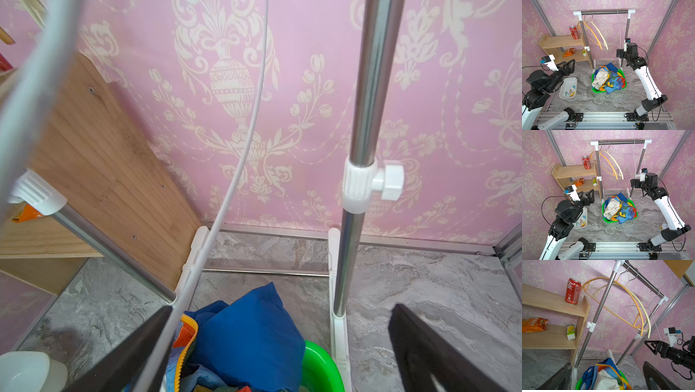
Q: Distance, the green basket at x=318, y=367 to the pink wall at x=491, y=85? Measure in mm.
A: 479
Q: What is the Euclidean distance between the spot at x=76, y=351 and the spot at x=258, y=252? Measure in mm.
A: 462
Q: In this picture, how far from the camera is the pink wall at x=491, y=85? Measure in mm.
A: 285
